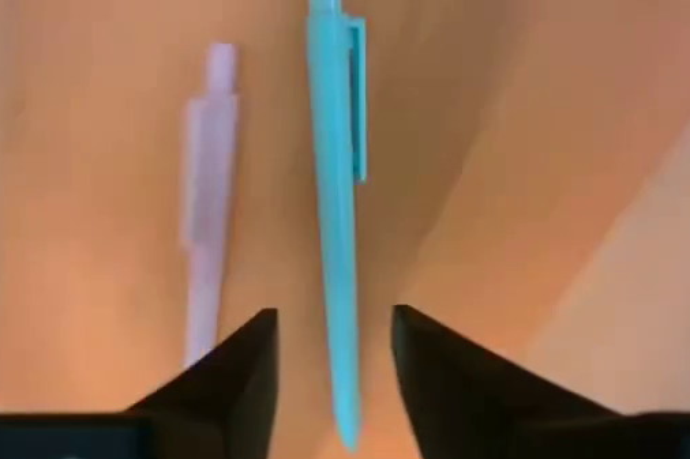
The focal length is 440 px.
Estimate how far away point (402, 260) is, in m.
0.128
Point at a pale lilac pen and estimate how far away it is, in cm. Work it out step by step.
Location: (209, 204)
Edge pixels: (184, 204), (228, 206)
Size in pixels = √((228 − 184)² + (206 − 204)²) = 44 px
True size ≈ 1.3 cm
Distance from the camera = focal length × true size ÷ size in pixels = 440 × 1.3 ÷ 44 = 13.0 cm
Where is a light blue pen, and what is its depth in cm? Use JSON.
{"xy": [337, 233], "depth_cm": 12.0}
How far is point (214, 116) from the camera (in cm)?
10.9
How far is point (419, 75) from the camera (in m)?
0.105
